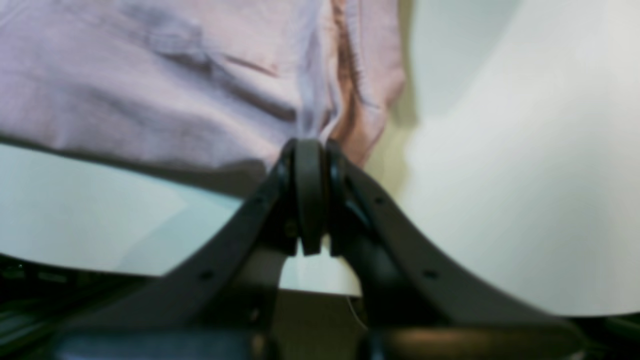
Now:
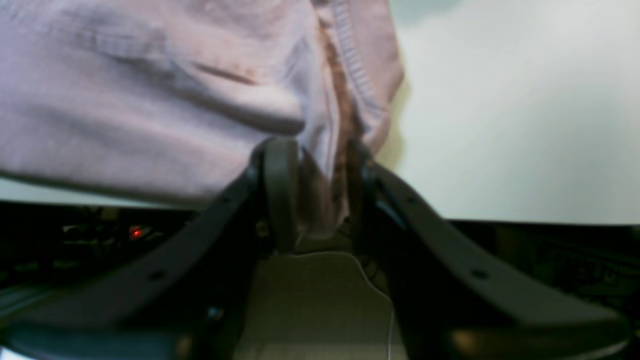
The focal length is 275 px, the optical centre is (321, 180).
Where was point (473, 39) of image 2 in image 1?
[471, 139]
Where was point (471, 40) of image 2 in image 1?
[468, 140]
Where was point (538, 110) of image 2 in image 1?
[527, 206]
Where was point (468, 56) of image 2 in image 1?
[465, 155]
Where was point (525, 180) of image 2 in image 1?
[512, 272]
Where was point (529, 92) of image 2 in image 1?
[519, 190]
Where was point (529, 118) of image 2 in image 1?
[518, 213]
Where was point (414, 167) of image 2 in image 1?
hidden
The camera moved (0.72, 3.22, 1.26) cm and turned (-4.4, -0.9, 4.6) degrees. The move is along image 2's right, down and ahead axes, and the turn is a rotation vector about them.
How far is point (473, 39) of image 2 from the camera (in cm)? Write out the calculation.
Same point in image 1: (471, 139)
Lens distortion: small
With the camera's turn undone = (471, 139) rotated by (4.4, 0.9, -4.6) degrees = (474, 104)
Shift in y = 104 − 39 = 65 px
Pixels from centre = 104 − 180 = -76 px
Depth = (focal length × move down − pixels from centre × move ahead) ÷ shift = (275 × 3.22 − (-76) × 1.26) ÷ 65 = (885.5 − (-95.76)) ÷ 65 = 981.26 ÷ 65 = 15.1 cm
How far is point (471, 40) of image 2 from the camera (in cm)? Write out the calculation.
Same point in image 1: (468, 140)
Lens distortion: small
With the camera's turn undone = (468, 140) rotated by (4.4, 0.9, -4.6) degrees = (471, 106)
Shift in y = 106 − 40 = 66 px
Pixels from centre = 106 − 180 = -74 px
Depth = (focal length × move down − pixels from centre × move ahead) ÷ shift = (275 × 3.22 − (-74) × 1.26) ÷ 66 = (885.5 − (-93.24)) ÷ 66 = 978.74 ÷ 66 = 14.8 cm
